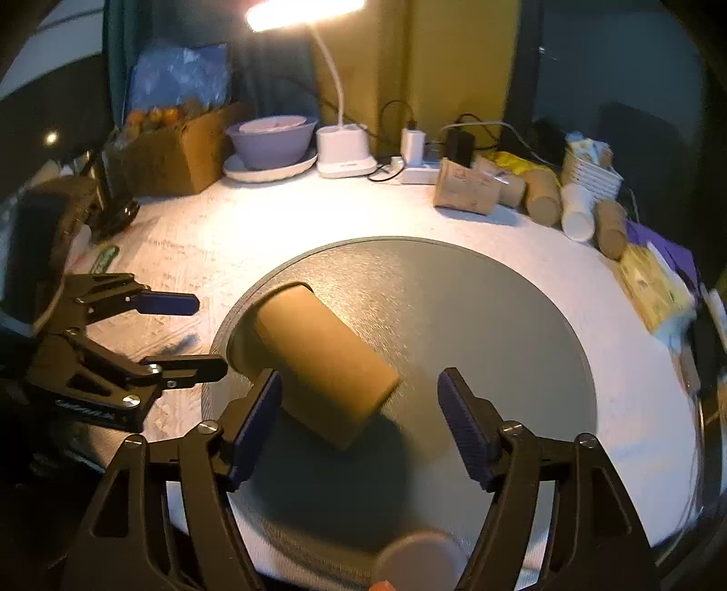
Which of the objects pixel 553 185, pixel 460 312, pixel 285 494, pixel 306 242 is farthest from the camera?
pixel 553 185

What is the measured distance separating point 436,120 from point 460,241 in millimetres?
266

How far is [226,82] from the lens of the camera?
0.384 m

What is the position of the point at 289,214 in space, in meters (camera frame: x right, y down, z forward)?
(-0.090, -0.108, 0.347)

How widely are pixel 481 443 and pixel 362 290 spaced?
0.187 m

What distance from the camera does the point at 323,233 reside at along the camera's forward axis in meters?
0.314

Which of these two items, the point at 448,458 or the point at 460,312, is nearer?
the point at 448,458

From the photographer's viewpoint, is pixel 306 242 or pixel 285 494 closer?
pixel 285 494

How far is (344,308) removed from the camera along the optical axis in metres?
0.230

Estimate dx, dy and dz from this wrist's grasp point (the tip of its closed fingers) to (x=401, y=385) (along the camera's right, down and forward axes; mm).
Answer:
(27, 22, 51)

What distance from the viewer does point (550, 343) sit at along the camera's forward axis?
0.199m

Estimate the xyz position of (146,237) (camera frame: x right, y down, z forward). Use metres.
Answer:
(-0.304, -0.087, 0.311)

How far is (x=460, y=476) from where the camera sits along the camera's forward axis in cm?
13.3

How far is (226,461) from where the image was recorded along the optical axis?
0.205 feet

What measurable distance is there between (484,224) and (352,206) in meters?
0.182

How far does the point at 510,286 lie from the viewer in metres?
0.252

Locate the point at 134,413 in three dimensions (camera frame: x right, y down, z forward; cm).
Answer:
(-10.0, 5.1, 8.6)

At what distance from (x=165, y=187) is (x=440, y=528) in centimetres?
58.0

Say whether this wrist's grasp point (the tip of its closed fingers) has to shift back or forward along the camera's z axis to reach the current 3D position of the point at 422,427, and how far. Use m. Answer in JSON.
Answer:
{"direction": "forward", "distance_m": 0.029}

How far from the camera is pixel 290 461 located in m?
0.142

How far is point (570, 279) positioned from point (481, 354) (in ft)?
0.608

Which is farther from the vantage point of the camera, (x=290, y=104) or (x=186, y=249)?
(x=290, y=104)

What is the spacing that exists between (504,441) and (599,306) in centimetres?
28.7

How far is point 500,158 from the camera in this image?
0.412m

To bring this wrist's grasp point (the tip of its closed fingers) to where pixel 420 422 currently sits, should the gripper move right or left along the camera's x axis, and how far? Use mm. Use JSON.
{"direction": "right", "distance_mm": 38}

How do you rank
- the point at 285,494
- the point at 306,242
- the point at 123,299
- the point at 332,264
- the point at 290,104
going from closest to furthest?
the point at 285,494, the point at 123,299, the point at 332,264, the point at 306,242, the point at 290,104

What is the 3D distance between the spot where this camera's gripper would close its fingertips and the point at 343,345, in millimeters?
17
